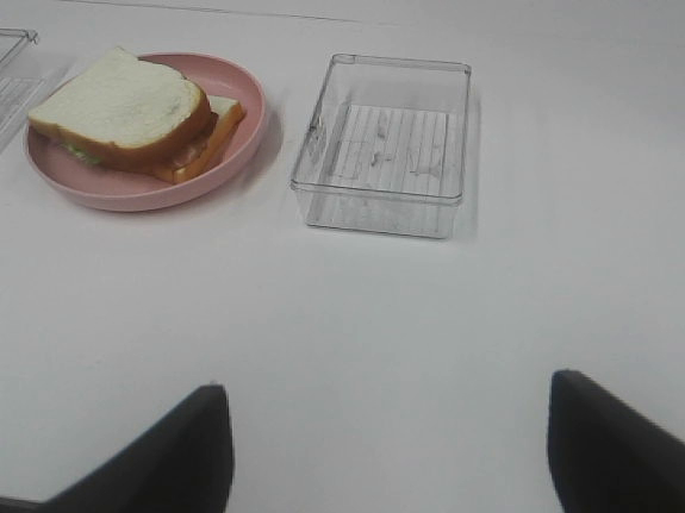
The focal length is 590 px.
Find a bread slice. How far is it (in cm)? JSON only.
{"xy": [128, 112], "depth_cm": 49.2}
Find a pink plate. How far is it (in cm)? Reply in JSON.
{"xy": [97, 187], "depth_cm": 49.9}
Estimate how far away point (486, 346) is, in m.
0.408
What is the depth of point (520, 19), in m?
0.693
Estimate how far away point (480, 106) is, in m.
0.586
